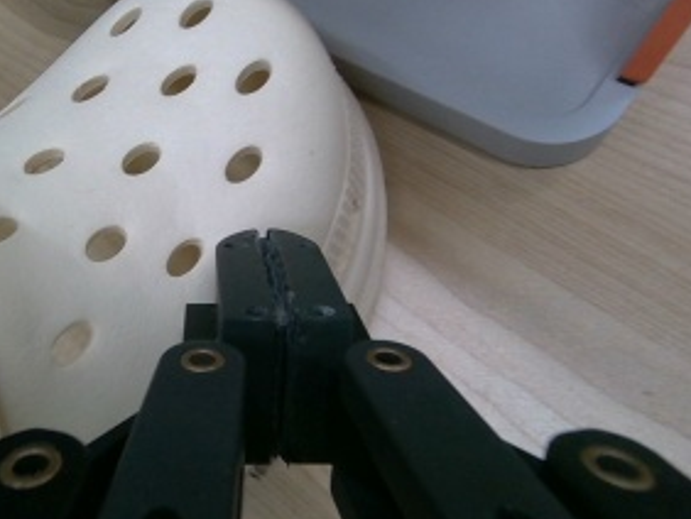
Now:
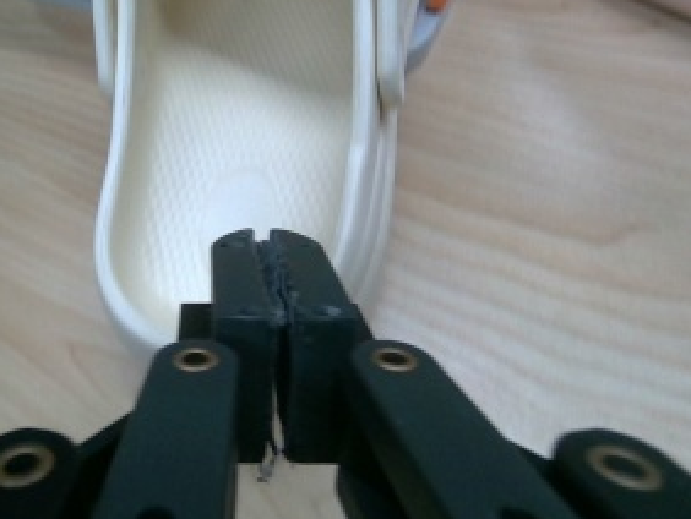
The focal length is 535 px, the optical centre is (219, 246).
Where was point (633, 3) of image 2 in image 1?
out of view
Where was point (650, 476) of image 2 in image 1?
on the gripper
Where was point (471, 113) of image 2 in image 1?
[654, 247]
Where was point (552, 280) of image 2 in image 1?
out of view
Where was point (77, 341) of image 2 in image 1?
hidden
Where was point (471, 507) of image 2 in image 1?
on the gripper
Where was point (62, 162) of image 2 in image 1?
hidden
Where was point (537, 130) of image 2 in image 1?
out of view
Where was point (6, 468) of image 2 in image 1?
on the gripper
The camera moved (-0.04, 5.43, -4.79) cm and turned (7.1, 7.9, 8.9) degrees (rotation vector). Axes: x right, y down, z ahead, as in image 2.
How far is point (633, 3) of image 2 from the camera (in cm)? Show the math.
Same point in image 1: out of view, so can't triangulate
Depth by eye ≈ 21.9 cm
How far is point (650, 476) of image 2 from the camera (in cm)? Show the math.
Same point in image 1: it moves with the camera, so can't triangulate
Depth by eye ≈ 5.4 cm
